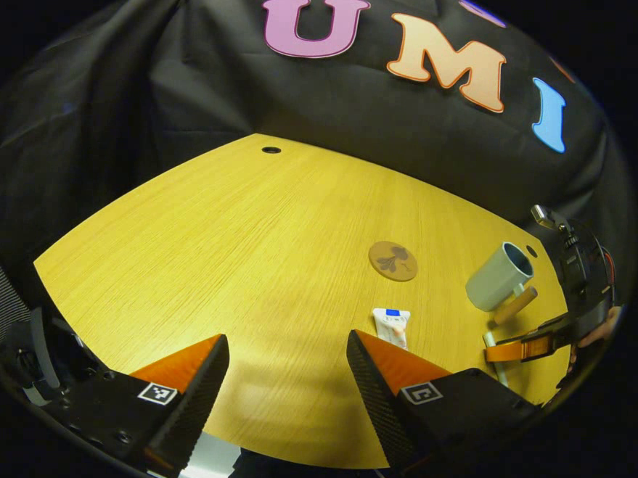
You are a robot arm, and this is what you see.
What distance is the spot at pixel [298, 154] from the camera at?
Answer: The depth is 616 mm.
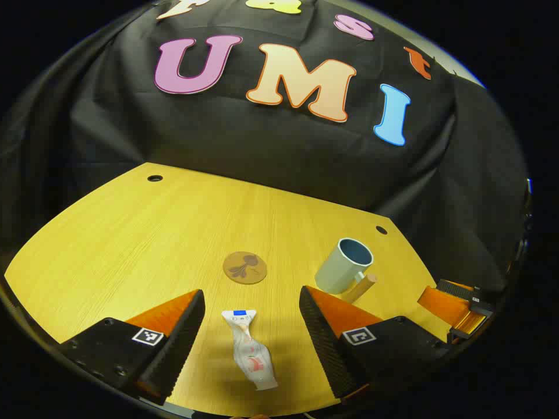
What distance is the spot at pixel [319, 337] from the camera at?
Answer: The depth is 87 mm.
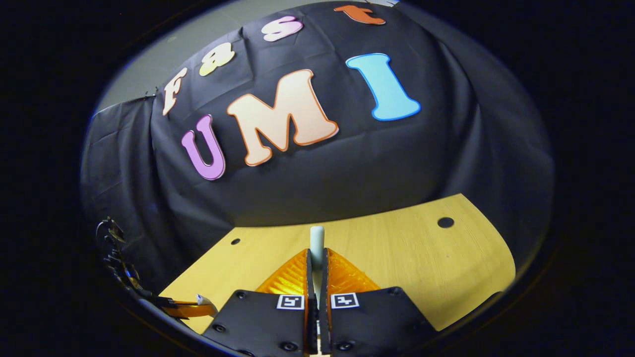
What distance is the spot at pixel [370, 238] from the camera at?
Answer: The depth is 437 mm.
